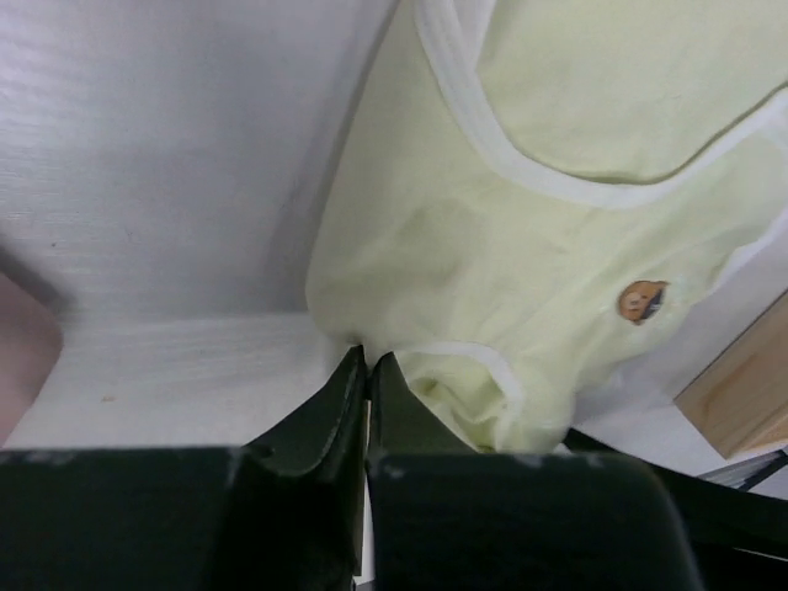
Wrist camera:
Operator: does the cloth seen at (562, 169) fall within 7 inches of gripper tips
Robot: yep
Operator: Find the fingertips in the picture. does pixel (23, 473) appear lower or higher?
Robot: lower
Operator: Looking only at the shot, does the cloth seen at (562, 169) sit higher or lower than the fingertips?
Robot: higher
